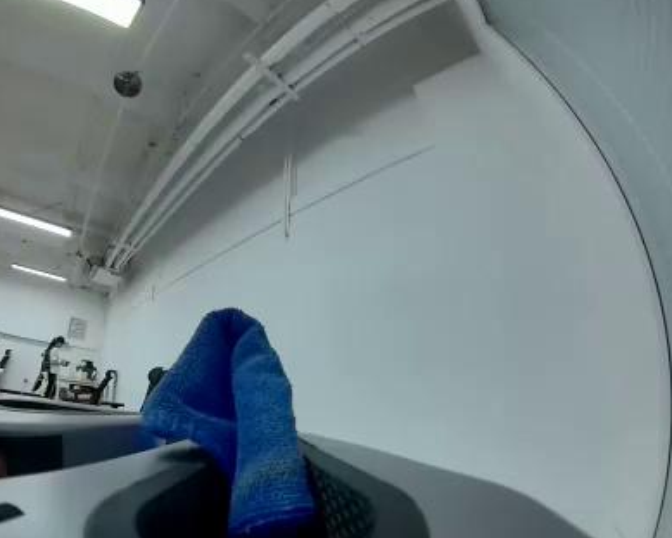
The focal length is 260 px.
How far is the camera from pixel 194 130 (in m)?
1.429

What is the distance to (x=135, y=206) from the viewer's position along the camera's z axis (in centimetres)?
213.1

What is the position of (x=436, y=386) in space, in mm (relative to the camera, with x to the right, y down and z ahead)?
(361, 392, 856)

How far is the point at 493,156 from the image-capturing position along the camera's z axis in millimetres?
993

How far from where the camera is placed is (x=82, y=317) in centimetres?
334.4

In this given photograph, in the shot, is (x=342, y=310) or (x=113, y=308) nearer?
(x=342, y=310)

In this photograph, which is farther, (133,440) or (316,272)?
(316,272)

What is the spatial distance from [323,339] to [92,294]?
517.9cm

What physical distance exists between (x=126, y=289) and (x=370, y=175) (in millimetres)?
3889

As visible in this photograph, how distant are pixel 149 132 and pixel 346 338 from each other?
2.747 m

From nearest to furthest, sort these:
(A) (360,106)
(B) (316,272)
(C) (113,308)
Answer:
(B) (316,272), (A) (360,106), (C) (113,308)

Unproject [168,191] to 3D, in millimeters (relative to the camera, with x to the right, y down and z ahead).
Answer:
(-1384, -712, 1899)

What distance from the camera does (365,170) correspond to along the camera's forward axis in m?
1.333

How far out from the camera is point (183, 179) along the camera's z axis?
1.740m

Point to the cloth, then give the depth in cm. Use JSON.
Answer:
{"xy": [239, 412], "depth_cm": 8.3}

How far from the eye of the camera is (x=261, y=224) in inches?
65.76

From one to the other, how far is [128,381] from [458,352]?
3.467m

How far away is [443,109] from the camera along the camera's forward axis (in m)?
1.182
